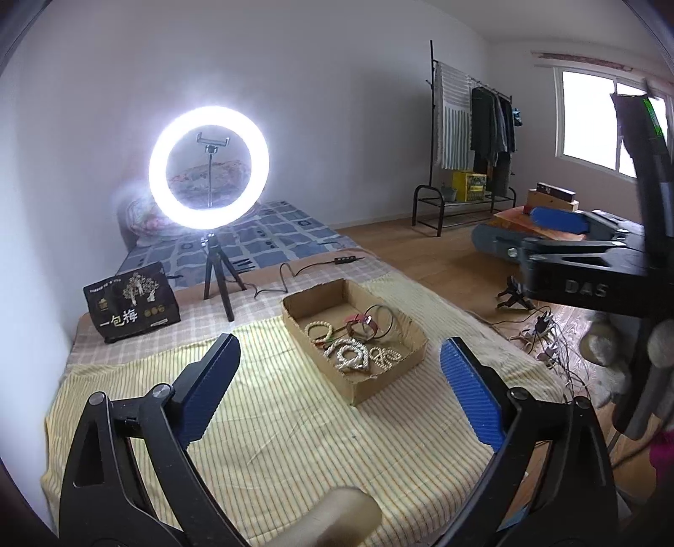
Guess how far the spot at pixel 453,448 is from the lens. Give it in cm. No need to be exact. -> 27
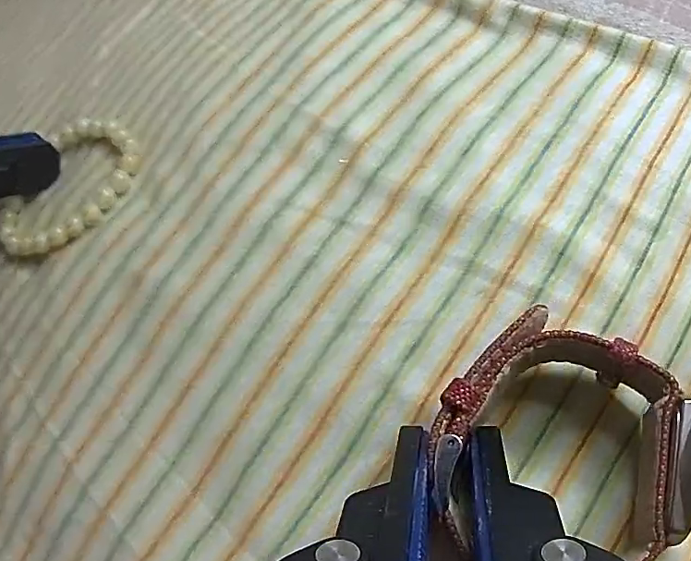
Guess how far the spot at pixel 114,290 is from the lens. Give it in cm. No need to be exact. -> 17
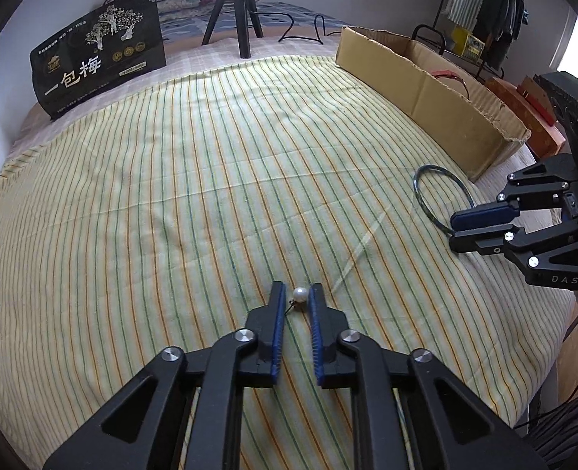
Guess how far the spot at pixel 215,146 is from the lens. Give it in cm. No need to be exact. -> 17
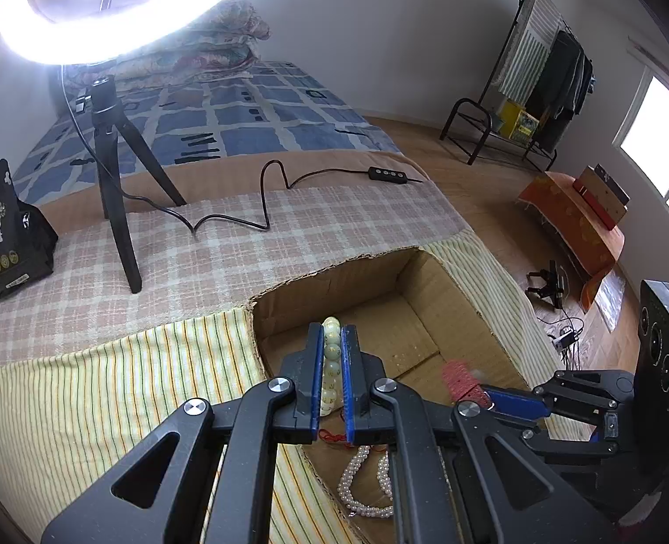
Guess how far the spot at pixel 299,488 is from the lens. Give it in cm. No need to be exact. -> 15
